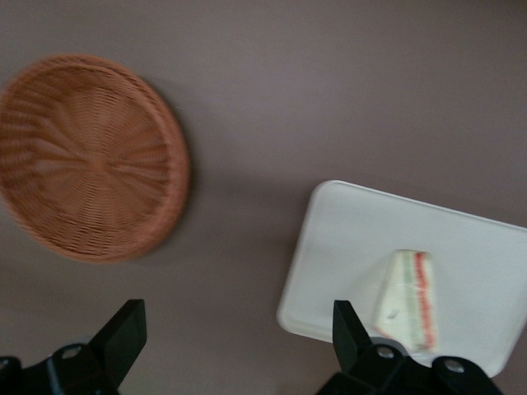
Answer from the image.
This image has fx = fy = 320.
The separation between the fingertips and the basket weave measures 0.426m.
